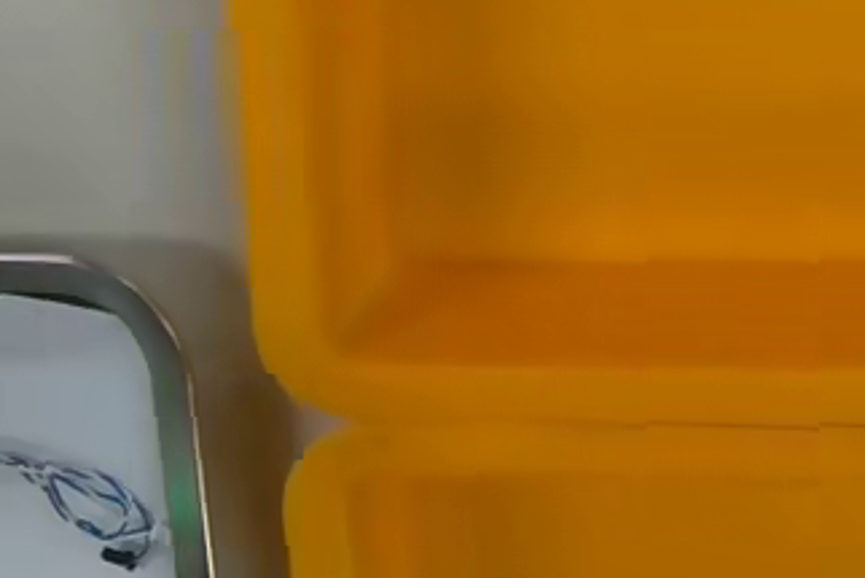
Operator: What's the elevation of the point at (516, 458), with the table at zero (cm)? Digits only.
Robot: 7
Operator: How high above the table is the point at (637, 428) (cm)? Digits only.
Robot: 6
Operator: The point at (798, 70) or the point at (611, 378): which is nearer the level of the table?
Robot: point at (798, 70)
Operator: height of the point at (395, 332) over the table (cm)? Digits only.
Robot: 5
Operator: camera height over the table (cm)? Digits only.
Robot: 30
